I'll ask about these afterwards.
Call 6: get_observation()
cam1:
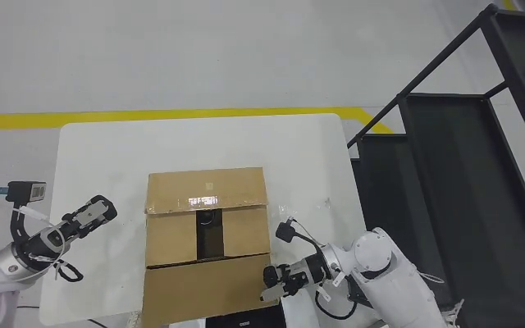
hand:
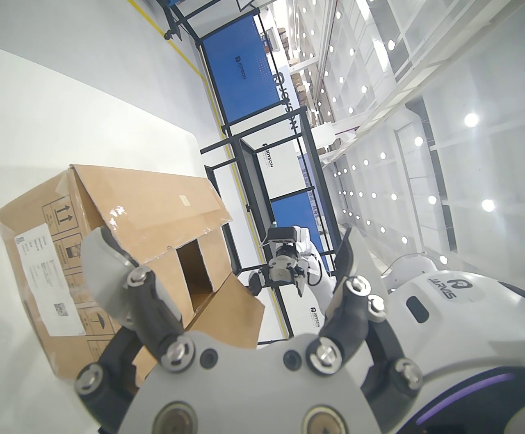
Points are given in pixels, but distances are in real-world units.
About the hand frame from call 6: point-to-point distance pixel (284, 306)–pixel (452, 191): 15 feet.
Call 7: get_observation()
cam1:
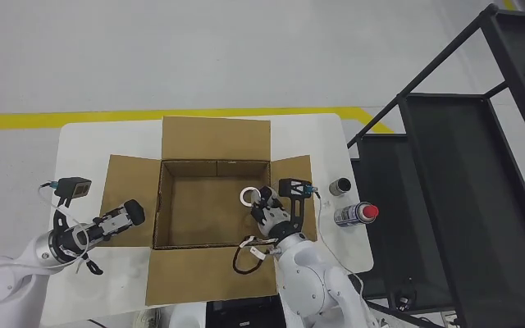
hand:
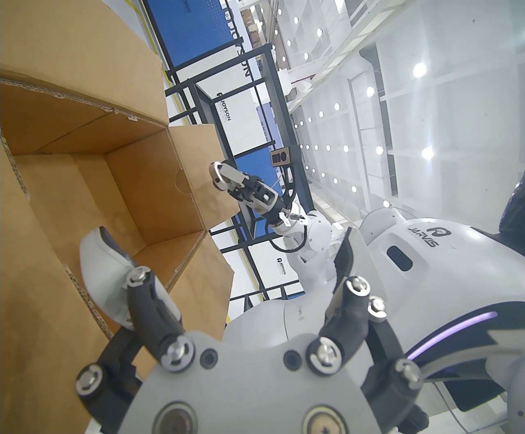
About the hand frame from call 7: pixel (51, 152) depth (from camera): 1 foot.
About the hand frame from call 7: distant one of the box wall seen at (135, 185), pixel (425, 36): Pixel (425, 36).
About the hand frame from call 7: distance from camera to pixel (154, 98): 1 foot.
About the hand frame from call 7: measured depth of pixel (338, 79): 17 feet.
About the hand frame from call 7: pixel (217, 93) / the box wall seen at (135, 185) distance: 10 feet.
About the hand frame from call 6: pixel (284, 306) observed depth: 11 feet.
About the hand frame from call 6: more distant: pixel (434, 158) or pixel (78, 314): Pixel (434, 158).
